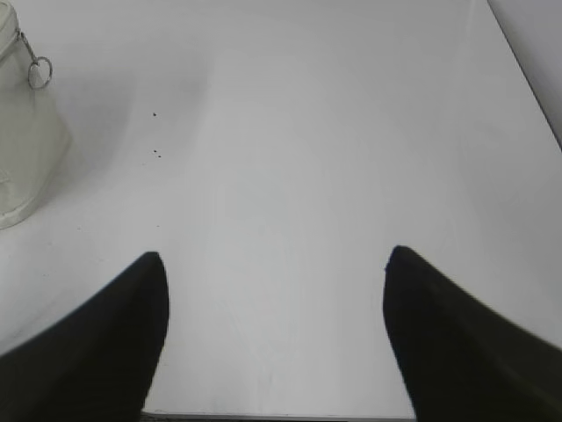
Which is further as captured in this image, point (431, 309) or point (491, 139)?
point (491, 139)

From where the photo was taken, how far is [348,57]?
1.734ft

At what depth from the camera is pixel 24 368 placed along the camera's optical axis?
0.224 feet

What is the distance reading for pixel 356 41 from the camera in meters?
0.548

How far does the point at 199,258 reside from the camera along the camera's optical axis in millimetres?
366

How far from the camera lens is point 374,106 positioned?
1.555ft

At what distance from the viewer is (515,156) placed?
42.7 centimetres

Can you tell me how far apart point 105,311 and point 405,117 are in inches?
16.74

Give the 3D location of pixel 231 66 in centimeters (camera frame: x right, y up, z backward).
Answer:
(-6.3, 15.6, -52.3)

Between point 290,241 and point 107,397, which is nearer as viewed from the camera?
point 107,397

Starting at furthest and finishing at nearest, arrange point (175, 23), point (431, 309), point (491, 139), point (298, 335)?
point (175, 23)
point (491, 139)
point (298, 335)
point (431, 309)

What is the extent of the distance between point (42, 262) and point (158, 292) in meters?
0.312

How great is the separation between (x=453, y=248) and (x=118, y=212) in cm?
29.8

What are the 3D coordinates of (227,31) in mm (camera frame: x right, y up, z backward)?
(-72, 215, -567)

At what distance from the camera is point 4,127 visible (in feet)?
1.079

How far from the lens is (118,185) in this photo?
41.5cm

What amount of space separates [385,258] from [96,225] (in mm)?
256

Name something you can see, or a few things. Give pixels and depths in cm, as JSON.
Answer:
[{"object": "bag", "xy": [22, 141], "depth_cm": 35.1}]
